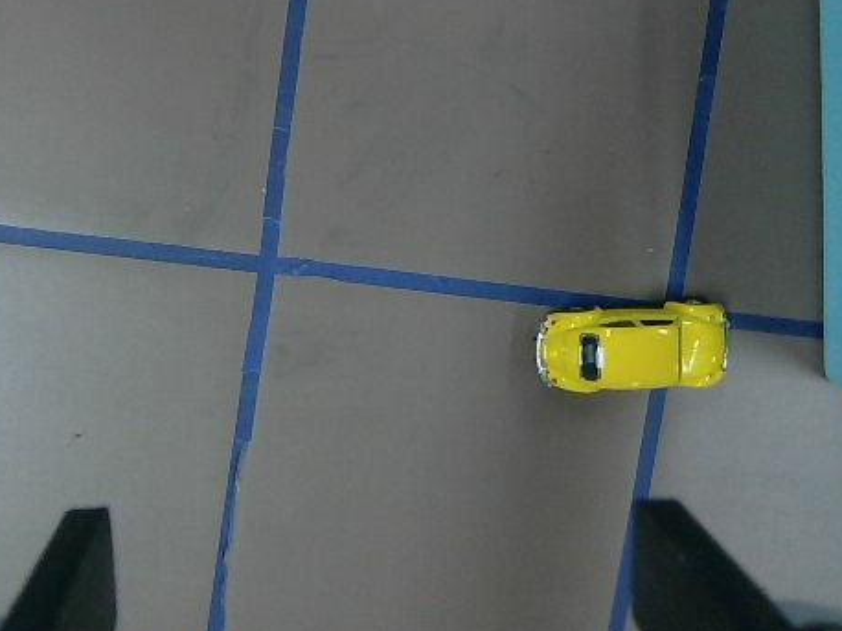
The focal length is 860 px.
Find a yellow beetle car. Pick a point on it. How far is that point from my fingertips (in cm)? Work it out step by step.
Where the fingertips would meet: pixel (366, 521), depth ~ 16.0 cm
Yellow beetle car: pixel (596, 350), depth ~ 46.4 cm
Forward = object depth - fingertip depth = 46.4 - 16.0 = 30.4 cm
Right of the fingertips ~ 14.7 cm
Down from the fingertips ~ 1.7 cm
Straight-line distance = sqrt(forward**2 + right**2 + down**2) = sqrt(30.4**2 + 14.7**2 + 1.7**2) = 33.8 cm
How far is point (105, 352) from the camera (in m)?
0.482
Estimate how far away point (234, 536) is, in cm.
49.5
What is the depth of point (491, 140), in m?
0.484
